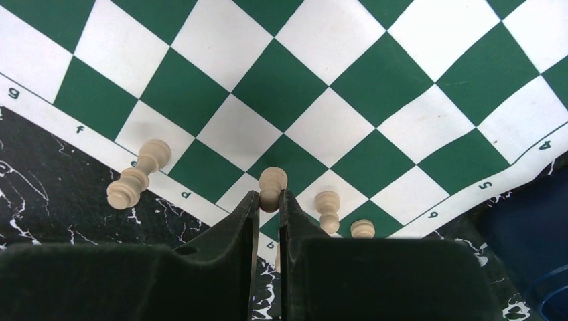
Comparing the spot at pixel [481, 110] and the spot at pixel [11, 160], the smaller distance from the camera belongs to the spot at pixel [481, 110].
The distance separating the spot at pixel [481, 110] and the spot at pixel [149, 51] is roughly 176 mm.
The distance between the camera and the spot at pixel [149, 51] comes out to 146 mm.
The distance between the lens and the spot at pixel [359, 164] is 177 mm.
